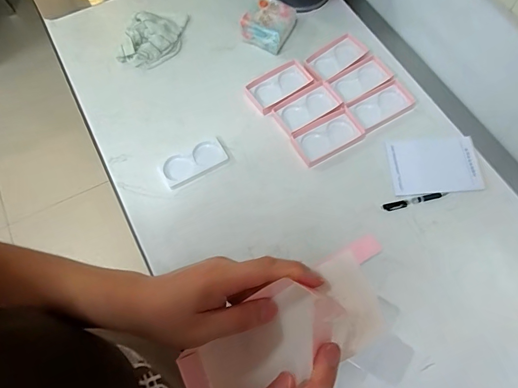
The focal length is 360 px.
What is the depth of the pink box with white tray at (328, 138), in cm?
79.5
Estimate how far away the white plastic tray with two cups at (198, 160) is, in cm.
76.1
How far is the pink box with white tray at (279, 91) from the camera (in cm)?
84.2
